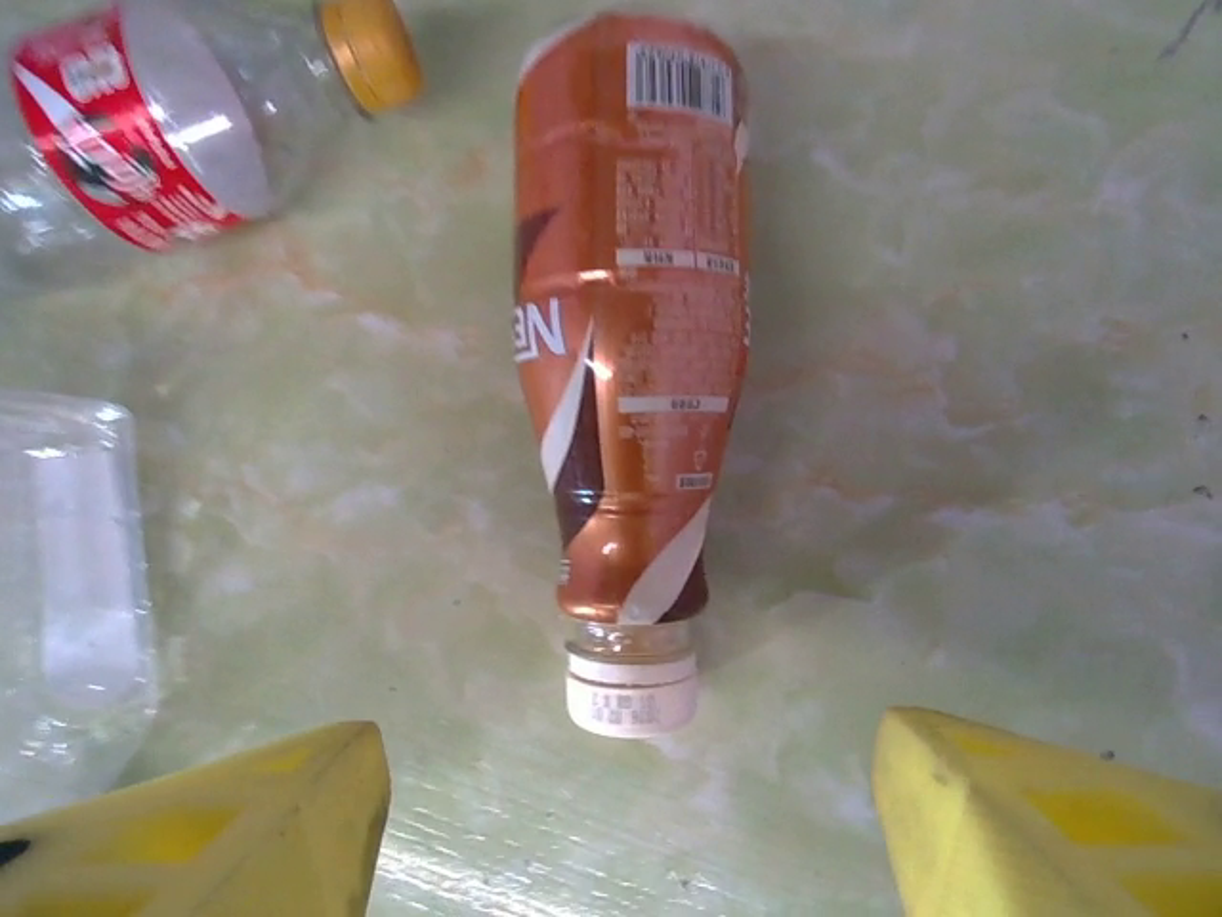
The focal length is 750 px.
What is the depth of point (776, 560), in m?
0.202
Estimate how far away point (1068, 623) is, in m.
0.189
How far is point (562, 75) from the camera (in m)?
0.162
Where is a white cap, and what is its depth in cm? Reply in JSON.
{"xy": [617, 698], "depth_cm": 17.0}
